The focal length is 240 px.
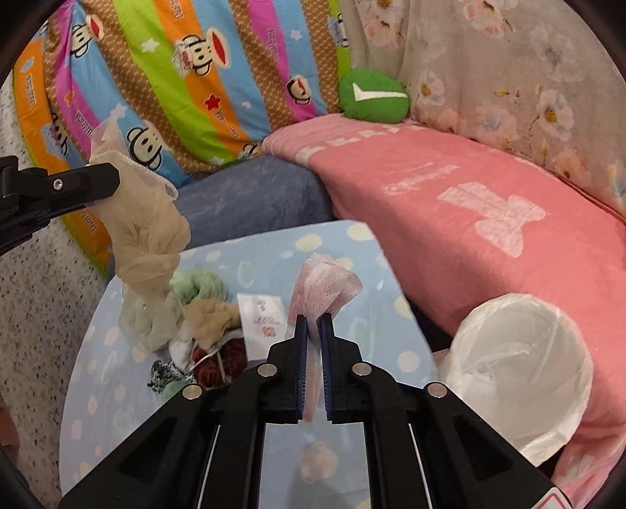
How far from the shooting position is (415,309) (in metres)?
0.55

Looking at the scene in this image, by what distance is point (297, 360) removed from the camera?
0.09 meters

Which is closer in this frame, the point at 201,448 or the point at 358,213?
the point at 201,448

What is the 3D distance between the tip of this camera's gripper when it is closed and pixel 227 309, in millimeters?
207

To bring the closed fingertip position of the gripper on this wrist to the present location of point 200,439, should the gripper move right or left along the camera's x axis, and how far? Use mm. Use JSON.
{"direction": "left", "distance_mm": 34}

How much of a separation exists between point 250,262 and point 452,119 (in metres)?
1.04

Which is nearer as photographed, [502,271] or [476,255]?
[502,271]

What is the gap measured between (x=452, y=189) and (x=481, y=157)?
33.4 centimetres

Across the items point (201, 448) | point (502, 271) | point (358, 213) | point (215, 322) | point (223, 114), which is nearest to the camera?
point (201, 448)

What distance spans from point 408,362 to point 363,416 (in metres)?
0.24

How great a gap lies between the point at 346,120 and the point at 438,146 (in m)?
0.49

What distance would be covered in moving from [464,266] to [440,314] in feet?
0.47

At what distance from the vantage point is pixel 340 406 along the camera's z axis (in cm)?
6.4

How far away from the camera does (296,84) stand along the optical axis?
843 millimetres

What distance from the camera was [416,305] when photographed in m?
0.53

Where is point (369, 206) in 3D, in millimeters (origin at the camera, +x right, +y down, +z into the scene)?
(129, -133, 556)

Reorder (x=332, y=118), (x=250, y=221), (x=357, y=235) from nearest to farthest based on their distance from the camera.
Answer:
(x=357, y=235) < (x=250, y=221) < (x=332, y=118)

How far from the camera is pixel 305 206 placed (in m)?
0.77

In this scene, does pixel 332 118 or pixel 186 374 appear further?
pixel 332 118

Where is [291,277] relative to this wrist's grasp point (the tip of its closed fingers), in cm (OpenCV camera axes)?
(-4.0, -1.3, 27.5)

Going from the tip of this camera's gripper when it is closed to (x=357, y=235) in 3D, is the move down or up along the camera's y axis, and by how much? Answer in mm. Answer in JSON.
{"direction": "up", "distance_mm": 90}

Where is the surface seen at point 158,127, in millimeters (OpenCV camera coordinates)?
(-567, -493, 639)

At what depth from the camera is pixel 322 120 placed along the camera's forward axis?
99.7 cm

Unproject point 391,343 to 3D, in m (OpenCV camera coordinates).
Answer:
(0.099, 0.104, 0.294)

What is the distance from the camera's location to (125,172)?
100 millimetres

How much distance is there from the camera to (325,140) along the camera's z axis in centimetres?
80.9

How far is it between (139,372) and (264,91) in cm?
102.6
